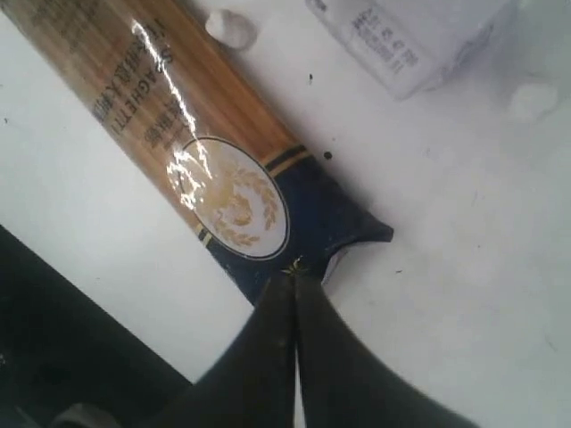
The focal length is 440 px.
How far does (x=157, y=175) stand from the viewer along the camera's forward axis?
252mm

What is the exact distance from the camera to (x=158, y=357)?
31.5cm

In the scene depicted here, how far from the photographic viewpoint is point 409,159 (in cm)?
22.8

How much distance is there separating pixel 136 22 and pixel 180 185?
0.287ft

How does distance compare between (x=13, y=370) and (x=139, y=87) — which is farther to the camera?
(x=13, y=370)

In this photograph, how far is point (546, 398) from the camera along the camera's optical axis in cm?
23.1

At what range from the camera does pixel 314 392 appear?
0.068 meters

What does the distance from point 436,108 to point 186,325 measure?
0.210 metres

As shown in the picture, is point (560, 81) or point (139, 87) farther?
point (139, 87)

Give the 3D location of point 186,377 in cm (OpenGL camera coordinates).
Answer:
(-6.9, -12.9, -31.2)

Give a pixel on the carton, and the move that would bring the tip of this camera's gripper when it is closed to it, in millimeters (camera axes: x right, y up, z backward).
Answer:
[410,37], offset (33, 77, -1)

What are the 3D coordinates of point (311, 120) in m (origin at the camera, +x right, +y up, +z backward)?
(0.015, 0.041, -0.240)

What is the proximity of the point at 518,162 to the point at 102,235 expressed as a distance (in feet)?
0.850

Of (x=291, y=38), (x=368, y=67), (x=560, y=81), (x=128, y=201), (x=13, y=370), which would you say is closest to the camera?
(x=368, y=67)

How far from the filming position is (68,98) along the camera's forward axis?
11.34 inches

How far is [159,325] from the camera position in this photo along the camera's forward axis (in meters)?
0.308

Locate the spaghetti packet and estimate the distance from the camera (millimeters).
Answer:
(206,152), 231 millimeters

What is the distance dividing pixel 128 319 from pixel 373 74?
0.262m

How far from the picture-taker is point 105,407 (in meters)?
0.342
